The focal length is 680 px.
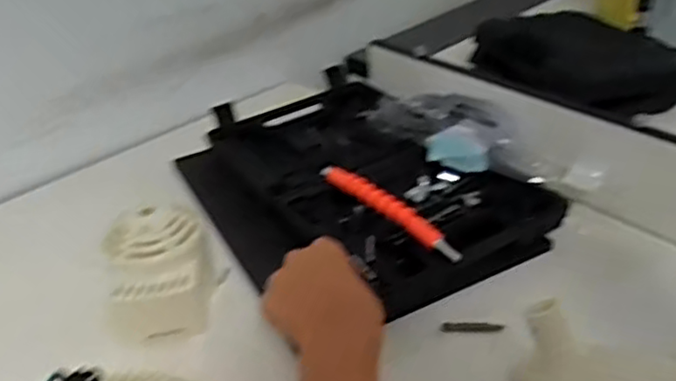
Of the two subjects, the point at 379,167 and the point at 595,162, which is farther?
the point at 379,167

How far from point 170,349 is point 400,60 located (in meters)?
0.40

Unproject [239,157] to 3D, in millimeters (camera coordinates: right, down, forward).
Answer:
(-103, -34, 707)

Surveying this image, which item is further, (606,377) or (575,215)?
(575,215)

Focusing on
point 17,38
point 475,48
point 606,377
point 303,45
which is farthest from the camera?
point 303,45

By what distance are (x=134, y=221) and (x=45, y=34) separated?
0.25 meters

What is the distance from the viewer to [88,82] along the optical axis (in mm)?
727

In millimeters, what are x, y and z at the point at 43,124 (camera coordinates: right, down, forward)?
(-317, -71, 729)

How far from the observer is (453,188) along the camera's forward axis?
2.154 feet

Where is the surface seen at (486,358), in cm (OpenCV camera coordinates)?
(11.1, 12.6, 50.8)

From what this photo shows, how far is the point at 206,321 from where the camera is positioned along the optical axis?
56.2cm

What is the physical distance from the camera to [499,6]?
1108mm

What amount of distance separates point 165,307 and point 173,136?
1.010ft

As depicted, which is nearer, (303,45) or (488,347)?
(488,347)

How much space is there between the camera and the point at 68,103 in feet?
2.41

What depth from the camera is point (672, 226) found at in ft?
1.92

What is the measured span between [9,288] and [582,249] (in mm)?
530

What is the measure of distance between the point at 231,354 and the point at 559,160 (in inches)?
12.95

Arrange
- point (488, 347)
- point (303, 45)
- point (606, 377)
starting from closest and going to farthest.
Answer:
1. point (606, 377)
2. point (488, 347)
3. point (303, 45)

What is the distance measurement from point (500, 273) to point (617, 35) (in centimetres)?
42.4

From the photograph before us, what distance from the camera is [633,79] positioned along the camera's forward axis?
2.375 feet

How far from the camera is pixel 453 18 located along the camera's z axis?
108.7 centimetres

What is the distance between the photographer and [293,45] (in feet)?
4.56
